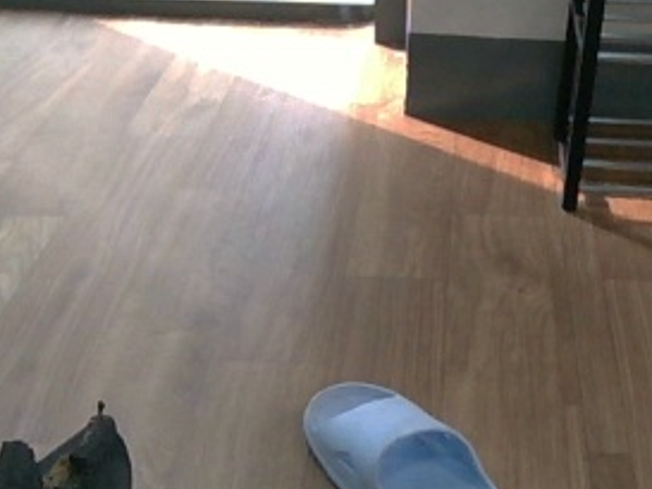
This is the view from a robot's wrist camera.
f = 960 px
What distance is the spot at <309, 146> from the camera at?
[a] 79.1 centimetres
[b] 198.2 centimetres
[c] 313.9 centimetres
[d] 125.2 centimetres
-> d
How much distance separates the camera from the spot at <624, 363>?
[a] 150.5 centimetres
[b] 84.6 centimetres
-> b
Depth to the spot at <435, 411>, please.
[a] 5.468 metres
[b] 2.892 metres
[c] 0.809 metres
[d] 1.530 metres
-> c
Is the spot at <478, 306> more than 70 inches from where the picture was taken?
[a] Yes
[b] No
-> b
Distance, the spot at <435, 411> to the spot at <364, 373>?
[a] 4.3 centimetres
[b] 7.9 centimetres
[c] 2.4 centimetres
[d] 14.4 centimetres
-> b
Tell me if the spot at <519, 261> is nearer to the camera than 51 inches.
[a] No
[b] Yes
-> b
